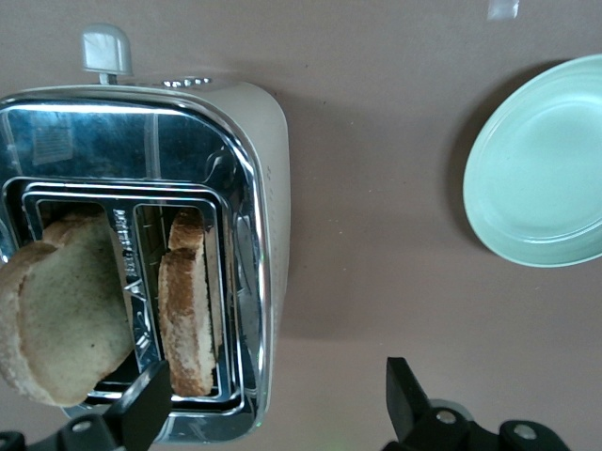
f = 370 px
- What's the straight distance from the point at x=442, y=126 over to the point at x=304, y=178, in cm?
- 14.1 cm or so.
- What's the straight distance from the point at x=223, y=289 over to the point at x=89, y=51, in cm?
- 15.9 cm or so.
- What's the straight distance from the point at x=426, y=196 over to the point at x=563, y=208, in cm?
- 13.8 cm or so.
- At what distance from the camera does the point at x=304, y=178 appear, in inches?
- About 14.5 in from the camera.
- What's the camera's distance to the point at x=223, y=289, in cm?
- Approximately 21.1 cm.
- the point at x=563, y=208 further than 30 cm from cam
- Yes
